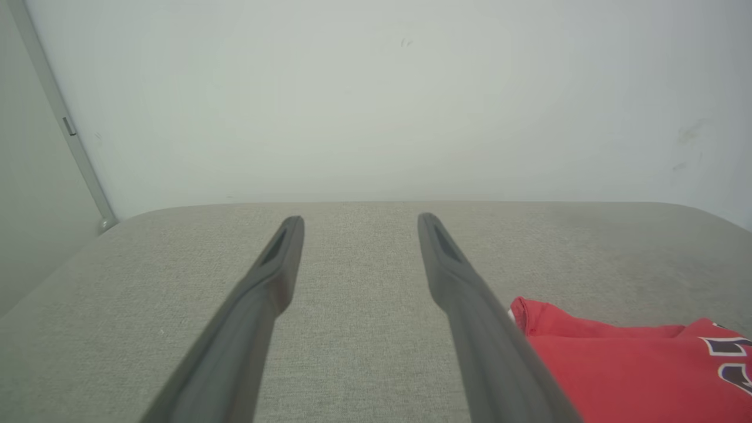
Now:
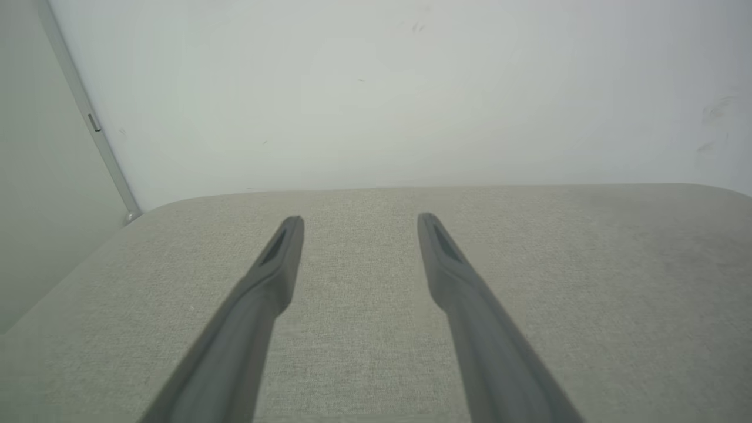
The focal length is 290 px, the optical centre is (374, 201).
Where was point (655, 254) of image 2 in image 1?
[629, 277]
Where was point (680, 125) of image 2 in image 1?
[655, 145]
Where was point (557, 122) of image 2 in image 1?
[539, 140]
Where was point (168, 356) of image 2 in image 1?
[135, 385]
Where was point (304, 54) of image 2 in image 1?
[289, 65]
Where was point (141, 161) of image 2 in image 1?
[117, 166]
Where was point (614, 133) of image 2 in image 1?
[593, 151]
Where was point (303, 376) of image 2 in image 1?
[275, 407]
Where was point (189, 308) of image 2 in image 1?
[159, 331]
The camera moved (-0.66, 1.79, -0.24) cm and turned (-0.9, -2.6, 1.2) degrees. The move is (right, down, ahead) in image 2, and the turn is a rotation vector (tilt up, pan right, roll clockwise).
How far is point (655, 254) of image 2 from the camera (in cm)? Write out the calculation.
Same point in image 1: (629, 277)
Lens distortion: too large to triangulate
Depth ≈ 32.1 cm
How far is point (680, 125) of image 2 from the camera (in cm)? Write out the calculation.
Same point in image 1: (655, 145)
Lens distortion: too large to triangulate
Depth ≈ 63.8 cm
